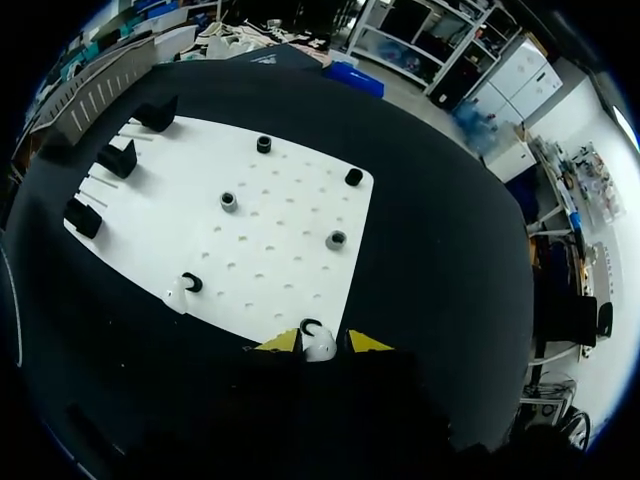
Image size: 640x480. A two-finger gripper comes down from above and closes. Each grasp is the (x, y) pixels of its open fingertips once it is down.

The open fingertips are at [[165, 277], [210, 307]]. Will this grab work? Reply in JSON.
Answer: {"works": true}

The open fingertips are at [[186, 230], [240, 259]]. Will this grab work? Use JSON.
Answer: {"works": false, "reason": "misses"}

